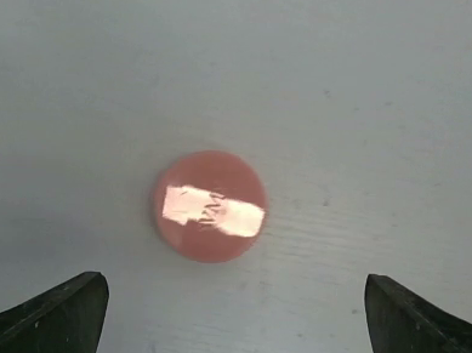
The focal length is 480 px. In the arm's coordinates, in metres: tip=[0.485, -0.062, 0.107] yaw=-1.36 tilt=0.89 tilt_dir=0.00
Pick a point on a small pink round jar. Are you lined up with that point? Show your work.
Small pink round jar: pixel (209, 206)
Spot straight below the gripper: (199, 264)
Gap right in the picture ≈ 0.004 m
Gap up in the picture ≈ 0.027 m
Picture right, in the arm's axes = (cos(yaw), sin(yaw)) = (cos(-1.36), sin(-1.36)) = (0.209, -0.978)
Picture up, in the arm's axes = (-sin(yaw), cos(yaw)) = (0.978, 0.209)
Move = gap right · picture right + gap up · picture up = 0.004 · (0.209, -0.978) + 0.027 · (0.978, 0.209) = (0.027, 0.002) m
New position = tip + move = (0.485, -0.062) + (0.027, 0.002) = (0.512, -0.060) m
Distance to move = √(0.027² + 0.002²) = 0.027 m
Lined up (within 0.02 m)? 0.027 ≥ 0.02, so no
